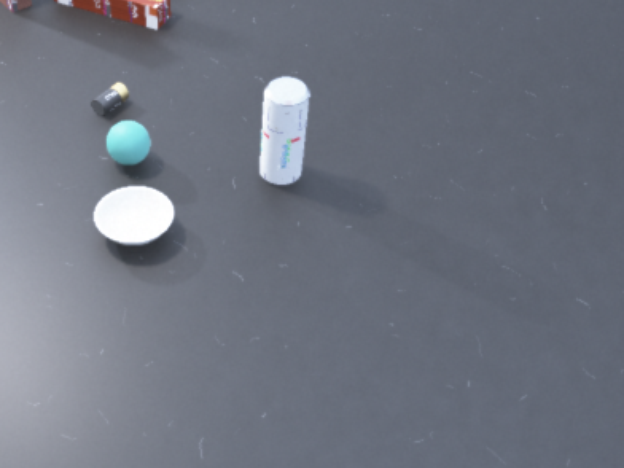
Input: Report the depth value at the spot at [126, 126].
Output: ~1.06 metres.
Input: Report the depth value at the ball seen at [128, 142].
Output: ~1.05 metres.
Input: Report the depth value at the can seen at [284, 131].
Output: ~1.02 metres.
